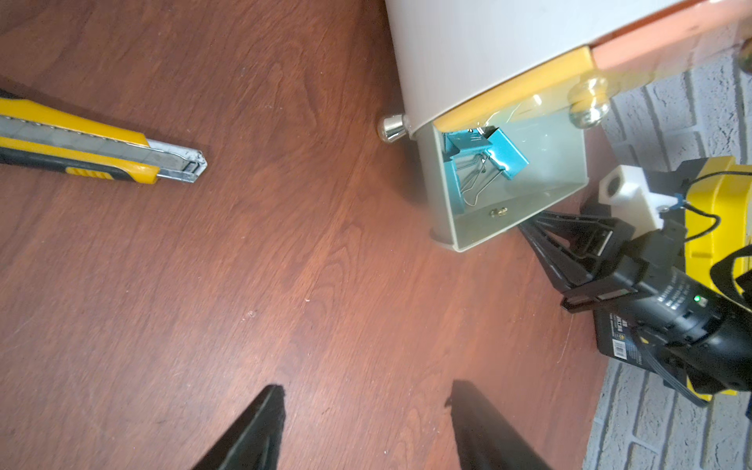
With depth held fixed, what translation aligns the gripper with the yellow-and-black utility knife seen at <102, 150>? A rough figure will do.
149 millimeters to the left and 64 millimeters up should do it.
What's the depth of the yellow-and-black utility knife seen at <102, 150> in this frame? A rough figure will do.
It's 146 millimeters away.
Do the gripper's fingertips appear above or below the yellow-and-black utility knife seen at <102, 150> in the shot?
In the shot, the gripper's fingertips are below the yellow-and-black utility knife seen at <102, 150>.
